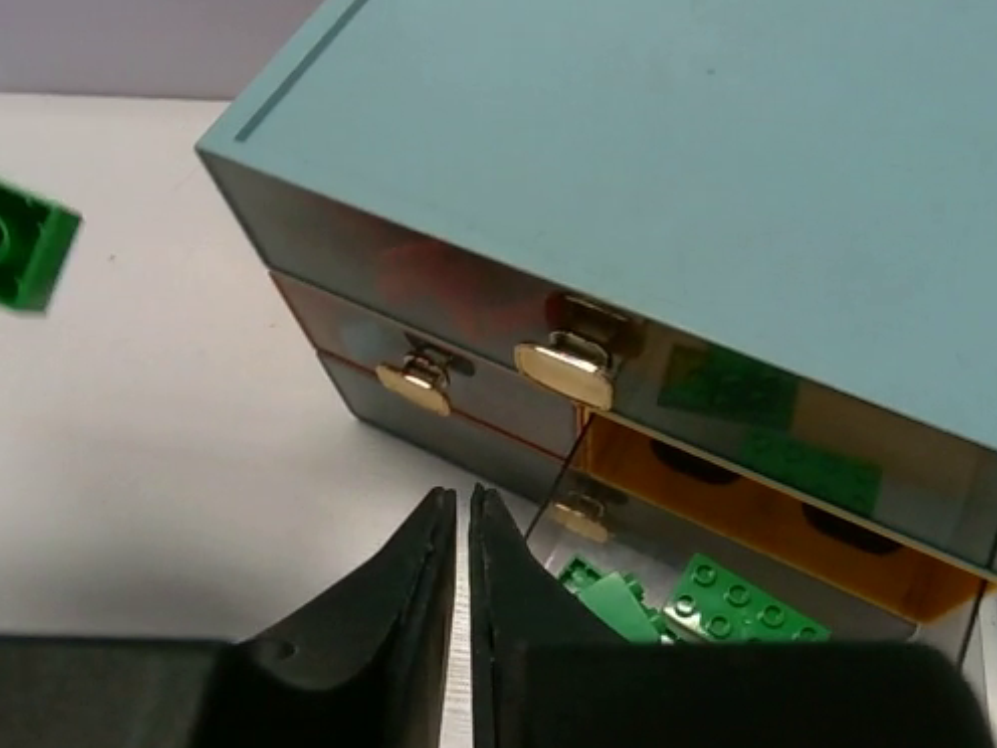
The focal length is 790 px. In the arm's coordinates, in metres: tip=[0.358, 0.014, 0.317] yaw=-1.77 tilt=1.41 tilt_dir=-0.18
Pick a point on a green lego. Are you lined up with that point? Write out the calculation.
Green lego: pixel (11, 236)
Going straight down, the gripper lands at: (502, 611)
Error right in the image: about -0.122 m
Error up in the image: about 0.082 m
Image right, in the arm's axes = (cos(yaw), sin(yaw)) = (cos(-1.77), sin(-1.77)) = (-0.198, -0.980)
Image up, in the arm's axes = (-sin(yaw), cos(yaw)) = (0.980, -0.198)
Move = error right * image right + error up * image up = -0.122 * (-0.198, -0.980) + 0.082 * (0.980, -0.198) = (0.105, 0.103) m
New position = tip + move = (0.358, 0.014) + (0.105, 0.103) = (0.463, 0.117) m
Length of the move = sqrt(0.105^2 + 0.103^2) = 0.147 m
Lined up (within 0.02 m)? 0.147 >= 0.02, so no
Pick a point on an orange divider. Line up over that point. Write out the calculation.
Orange divider: pixel (905, 580)
Going straight down, the gripper lands at: (502, 611)
Error right in the image: about 0.161 m
Error up in the image: about 0.051 m
Image right, in the arm's axes = (cos(yaw), sin(yaw)) = (cos(-1.77), sin(-1.77)) = (-0.198, -0.980)
Image up, in the arm's axes = (-sin(yaw), cos(yaw)) = (0.980, -0.198)
Move = error right * image right + error up * image up = 0.161 * (-0.198, -0.980) + 0.051 * (0.980, -0.198) = (0.018, -0.168) m
New position = tip + move = (0.358, 0.014) + (0.018, -0.168) = (0.376, -0.154) m
Length of the move = sqrt(0.018^2 + (-0.168)^2) = 0.169 m
Already lined up (within 0.02 m)? 0.169 >= 0.02, so no
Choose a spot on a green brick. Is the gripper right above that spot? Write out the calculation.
Green brick: pixel (843, 479)
Going straight down, the gripper lands at: (502, 611)
Error right in the image: about 0.113 m
Error up in the image: about 0.058 m
Image right, in the arm's axes = (cos(yaw), sin(yaw)) = (cos(-1.77), sin(-1.77)) = (-0.198, -0.980)
Image up, in the arm's axes = (-sin(yaw), cos(yaw)) = (0.980, -0.198)
Move = error right * image right + error up * image up = 0.113 * (-0.198, -0.980) + 0.058 * (0.980, -0.198) = (0.034, -0.122) m
New position = tip + move = (0.358, 0.014) + (0.034, -0.122) = (0.392, -0.108) m
Length of the move = sqrt(0.034^2 + (-0.122)^2) = 0.127 m
Lined up (within 0.02 m)? 0.127 >= 0.02, so no
